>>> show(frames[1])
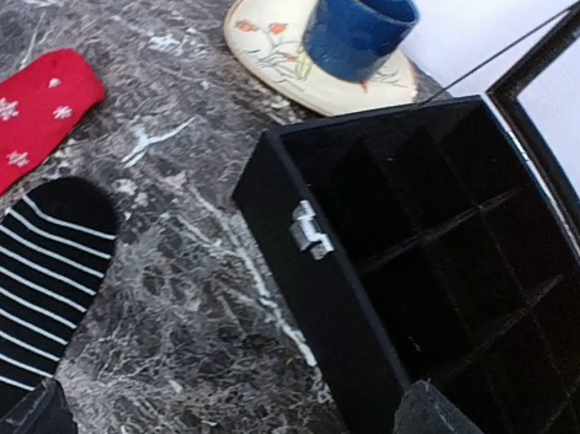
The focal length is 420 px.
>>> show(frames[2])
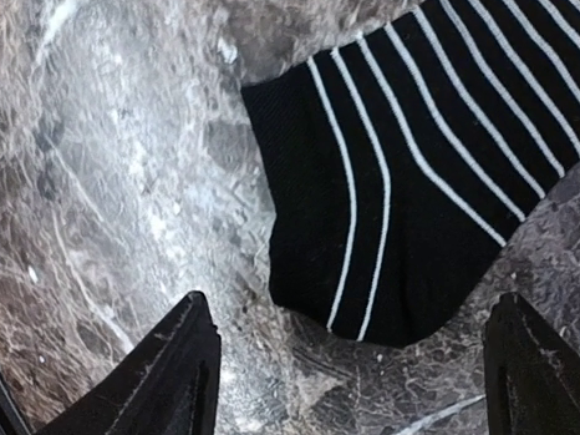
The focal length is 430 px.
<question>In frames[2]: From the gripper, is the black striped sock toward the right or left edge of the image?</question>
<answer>right</answer>
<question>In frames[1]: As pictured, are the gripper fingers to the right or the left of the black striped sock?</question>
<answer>right</answer>
